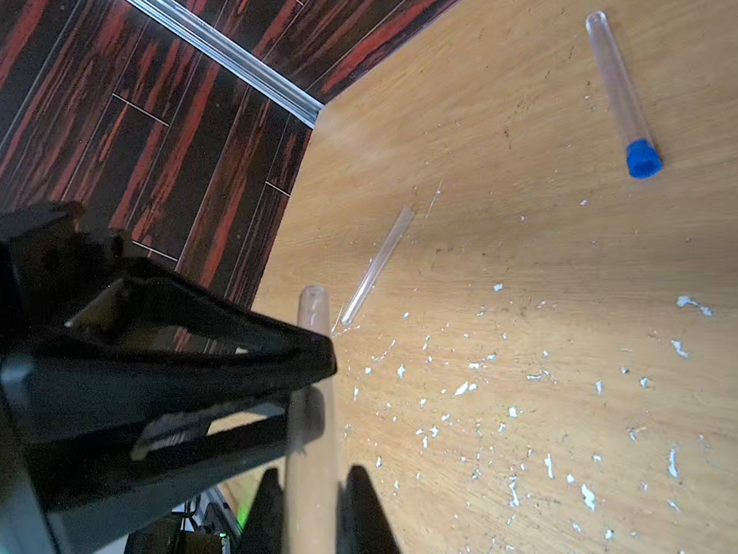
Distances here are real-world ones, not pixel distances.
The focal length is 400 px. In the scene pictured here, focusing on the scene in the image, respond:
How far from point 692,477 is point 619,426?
0.114 feet

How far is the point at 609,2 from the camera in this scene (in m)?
0.359

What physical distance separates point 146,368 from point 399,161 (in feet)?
1.534

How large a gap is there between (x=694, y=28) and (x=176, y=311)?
0.361m

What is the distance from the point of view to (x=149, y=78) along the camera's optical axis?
733 millimetres

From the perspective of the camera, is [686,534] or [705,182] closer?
[686,534]

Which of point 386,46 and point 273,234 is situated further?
point 273,234

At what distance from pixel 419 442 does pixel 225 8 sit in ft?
2.488

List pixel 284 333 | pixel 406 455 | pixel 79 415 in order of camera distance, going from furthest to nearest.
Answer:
1. pixel 406 455
2. pixel 284 333
3. pixel 79 415

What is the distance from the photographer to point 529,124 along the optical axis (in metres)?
0.380

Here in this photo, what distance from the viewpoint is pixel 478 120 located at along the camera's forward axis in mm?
436

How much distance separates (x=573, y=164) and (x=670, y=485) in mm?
203

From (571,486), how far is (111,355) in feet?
0.838

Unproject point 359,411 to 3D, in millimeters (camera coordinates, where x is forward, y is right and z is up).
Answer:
(418, -13, -126)

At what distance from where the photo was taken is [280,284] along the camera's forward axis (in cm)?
69.9

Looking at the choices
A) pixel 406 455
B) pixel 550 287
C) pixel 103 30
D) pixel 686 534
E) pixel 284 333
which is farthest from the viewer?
pixel 103 30

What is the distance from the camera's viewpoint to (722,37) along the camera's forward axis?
28.0cm

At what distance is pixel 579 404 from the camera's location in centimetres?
26.8

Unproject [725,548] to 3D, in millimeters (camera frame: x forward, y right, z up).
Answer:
(204, 149, -108)

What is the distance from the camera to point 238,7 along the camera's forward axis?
0.695 m

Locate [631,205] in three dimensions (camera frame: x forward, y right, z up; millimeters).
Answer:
(286, 164, 44)

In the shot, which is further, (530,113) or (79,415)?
(530,113)

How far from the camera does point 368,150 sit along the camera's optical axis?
0.613 m
